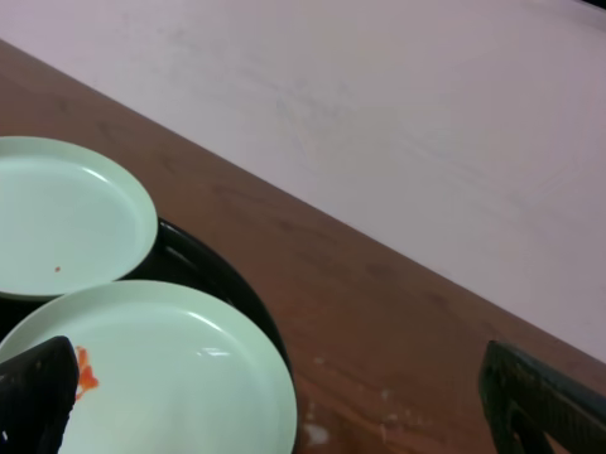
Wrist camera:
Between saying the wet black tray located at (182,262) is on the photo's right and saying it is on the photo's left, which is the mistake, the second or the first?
the first
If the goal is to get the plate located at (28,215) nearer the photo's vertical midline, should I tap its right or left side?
left
